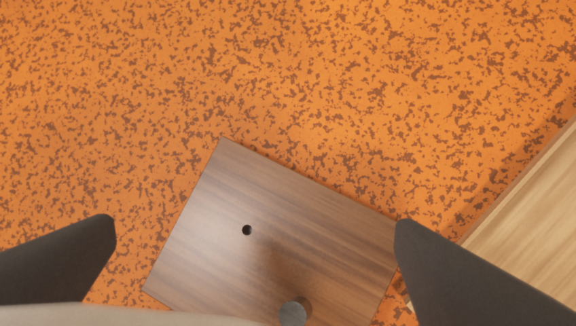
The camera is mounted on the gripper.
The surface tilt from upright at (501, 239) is 90 deg.
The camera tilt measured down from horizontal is 75 deg.
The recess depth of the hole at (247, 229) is 0.6 cm.
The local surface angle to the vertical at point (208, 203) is 90 deg.
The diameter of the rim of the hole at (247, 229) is 0.4 cm.
